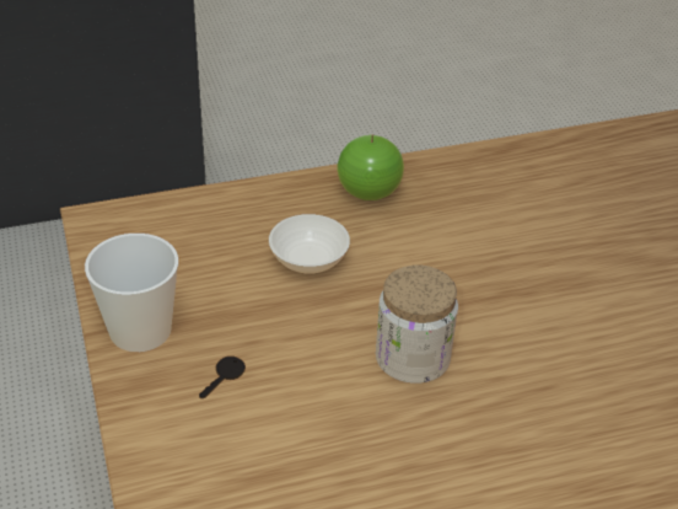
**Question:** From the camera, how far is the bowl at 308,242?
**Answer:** 119.3 centimetres.

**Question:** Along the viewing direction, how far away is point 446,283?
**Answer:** 101.1 centimetres.

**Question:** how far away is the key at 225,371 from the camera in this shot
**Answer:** 104.2 centimetres.

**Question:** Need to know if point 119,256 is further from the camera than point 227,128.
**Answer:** No.

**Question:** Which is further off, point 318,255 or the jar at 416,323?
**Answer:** Point 318,255.

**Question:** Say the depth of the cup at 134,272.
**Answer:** 108.2 centimetres.

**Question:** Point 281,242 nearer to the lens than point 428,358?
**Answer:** No.

